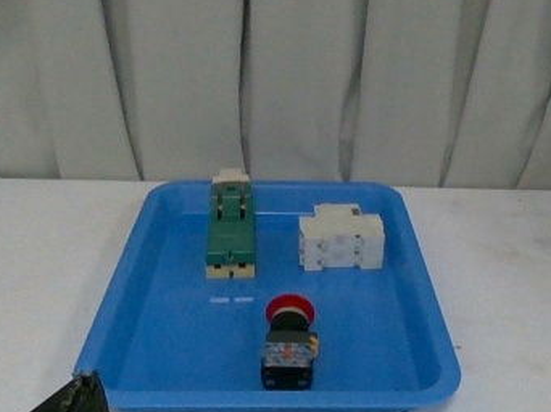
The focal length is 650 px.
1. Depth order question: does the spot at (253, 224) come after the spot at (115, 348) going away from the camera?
Yep.
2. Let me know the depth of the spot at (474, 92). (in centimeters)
66.9 cm.
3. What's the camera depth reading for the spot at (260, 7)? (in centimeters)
63.2 cm.
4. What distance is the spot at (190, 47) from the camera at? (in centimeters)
65.7 cm.
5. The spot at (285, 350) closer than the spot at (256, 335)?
Yep.
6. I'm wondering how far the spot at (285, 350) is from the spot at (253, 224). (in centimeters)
19.4 cm.
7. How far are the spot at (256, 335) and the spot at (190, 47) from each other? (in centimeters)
30.8 cm.
